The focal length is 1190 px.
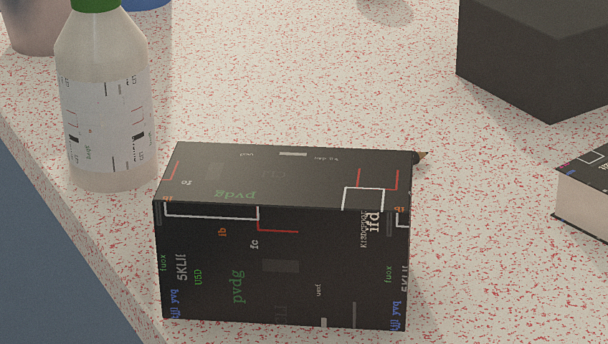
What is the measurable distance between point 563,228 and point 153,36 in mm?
404

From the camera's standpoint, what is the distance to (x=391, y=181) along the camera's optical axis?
605 millimetres

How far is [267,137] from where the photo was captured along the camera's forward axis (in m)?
0.806

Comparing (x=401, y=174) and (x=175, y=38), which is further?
(x=175, y=38)

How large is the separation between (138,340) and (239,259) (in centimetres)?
130.9

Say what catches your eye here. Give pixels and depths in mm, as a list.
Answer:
- box (285,235): 594 mm

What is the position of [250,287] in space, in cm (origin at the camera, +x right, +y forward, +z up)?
(-2.8, 61.2, -5.9)

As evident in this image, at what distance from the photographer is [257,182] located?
1.990ft

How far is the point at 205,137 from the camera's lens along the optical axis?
0.807 metres

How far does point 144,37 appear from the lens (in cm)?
72.6

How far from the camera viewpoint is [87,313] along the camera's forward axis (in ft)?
6.361

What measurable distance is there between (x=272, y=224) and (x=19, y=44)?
16.22 inches

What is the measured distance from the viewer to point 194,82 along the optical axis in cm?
88.3

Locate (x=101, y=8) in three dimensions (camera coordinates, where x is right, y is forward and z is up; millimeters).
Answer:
(-119, 698, 96)

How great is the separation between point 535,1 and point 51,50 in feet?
1.216

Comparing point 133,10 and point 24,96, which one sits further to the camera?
point 133,10

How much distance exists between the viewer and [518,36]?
0.814 metres

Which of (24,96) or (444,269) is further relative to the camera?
(24,96)
